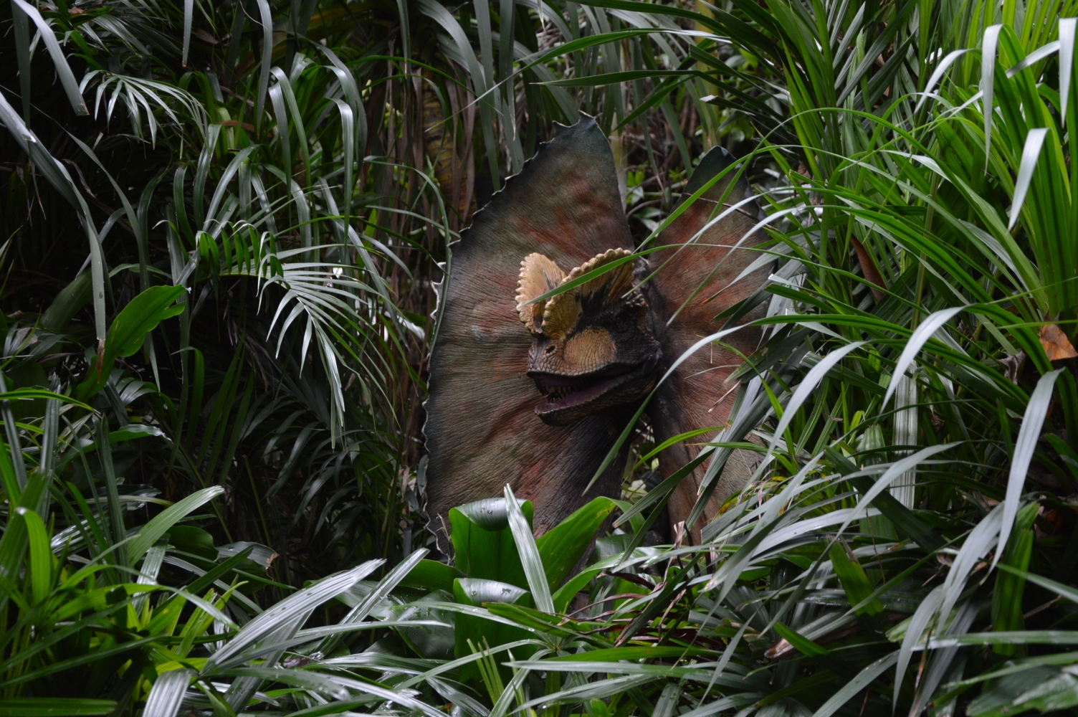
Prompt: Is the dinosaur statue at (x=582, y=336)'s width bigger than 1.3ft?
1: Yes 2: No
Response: 1

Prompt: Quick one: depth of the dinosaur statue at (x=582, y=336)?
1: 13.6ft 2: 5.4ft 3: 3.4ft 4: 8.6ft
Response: 4

